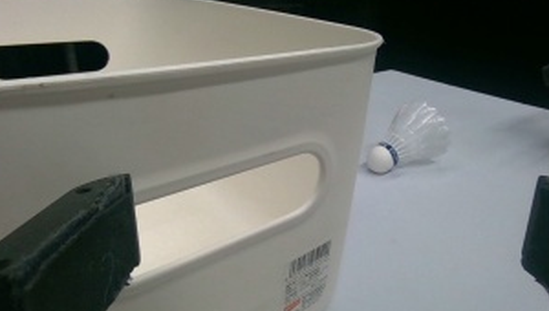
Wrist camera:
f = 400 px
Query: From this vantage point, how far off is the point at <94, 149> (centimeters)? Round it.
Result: Its depth is about 10cm.
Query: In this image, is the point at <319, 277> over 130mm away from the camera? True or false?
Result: true
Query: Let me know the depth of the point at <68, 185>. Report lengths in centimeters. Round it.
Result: The point at <68, 185> sits about 10cm away.
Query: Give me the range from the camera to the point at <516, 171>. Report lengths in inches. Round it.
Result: The camera is 16in from the point at <516, 171>.
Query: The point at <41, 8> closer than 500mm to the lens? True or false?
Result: true
